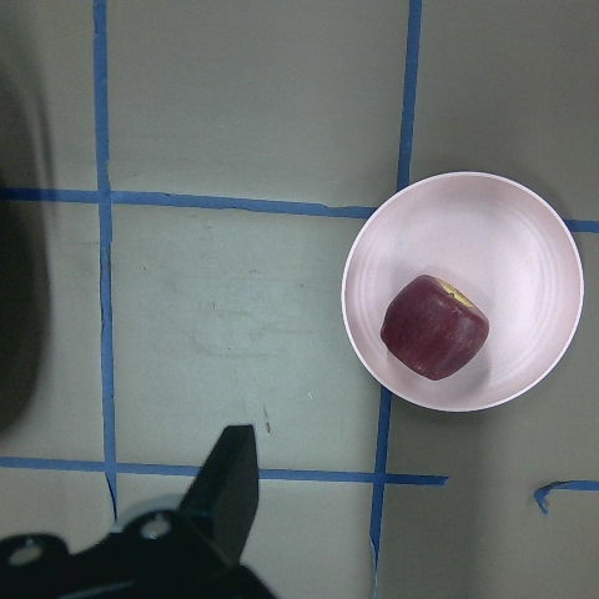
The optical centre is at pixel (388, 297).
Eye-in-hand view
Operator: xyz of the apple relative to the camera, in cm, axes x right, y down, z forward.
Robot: (3.3, 2.4, 42.0)
